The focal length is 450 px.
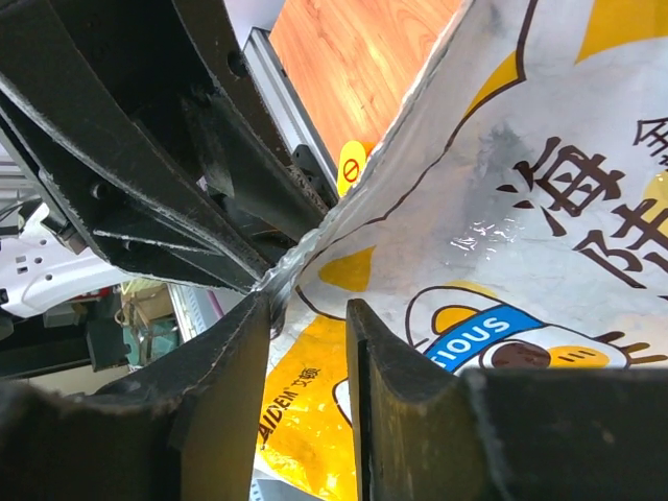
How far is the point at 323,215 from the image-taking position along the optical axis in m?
0.17

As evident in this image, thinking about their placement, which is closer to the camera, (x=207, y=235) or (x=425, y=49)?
(x=207, y=235)

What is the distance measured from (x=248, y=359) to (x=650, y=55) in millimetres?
119

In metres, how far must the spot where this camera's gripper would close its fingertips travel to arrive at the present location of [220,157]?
0.06

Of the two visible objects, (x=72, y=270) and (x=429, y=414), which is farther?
(x=72, y=270)

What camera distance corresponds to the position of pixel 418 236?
0.467 feet

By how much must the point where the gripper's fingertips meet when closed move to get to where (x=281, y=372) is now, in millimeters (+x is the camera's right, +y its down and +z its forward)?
(-14, 35, 42)

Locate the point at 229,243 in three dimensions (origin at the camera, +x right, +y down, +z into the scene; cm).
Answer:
(-3.4, -0.2, 14.7)

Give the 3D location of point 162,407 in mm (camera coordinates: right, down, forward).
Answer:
(-23, 21, 61)

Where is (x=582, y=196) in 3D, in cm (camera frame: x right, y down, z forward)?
(6.7, -1.5, 12.1)

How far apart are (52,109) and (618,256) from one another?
0.516 ft

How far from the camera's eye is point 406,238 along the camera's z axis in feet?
0.47

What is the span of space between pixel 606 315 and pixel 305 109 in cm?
47.9

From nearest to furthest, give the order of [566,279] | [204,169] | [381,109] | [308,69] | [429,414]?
[429,414] < [566,279] < [204,169] < [381,109] < [308,69]

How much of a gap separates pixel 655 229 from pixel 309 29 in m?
0.51

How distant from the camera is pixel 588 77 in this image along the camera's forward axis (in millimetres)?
102

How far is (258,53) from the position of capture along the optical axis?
24.87 inches

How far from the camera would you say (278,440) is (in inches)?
8.33

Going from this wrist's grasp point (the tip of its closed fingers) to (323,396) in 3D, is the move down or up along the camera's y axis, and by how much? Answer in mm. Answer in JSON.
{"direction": "down", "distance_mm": 49}

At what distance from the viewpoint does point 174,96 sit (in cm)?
16.0

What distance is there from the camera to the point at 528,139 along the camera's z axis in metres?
0.12

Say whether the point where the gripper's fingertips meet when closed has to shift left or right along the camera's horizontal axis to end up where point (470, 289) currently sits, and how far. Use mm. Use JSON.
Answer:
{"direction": "right", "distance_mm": 57}

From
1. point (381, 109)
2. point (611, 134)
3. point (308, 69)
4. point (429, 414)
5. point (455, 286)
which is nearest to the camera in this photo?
point (429, 414)

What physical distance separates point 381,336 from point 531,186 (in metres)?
0.06

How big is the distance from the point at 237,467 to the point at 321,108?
48.1 centimetres

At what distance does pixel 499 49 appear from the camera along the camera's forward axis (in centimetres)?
10.0
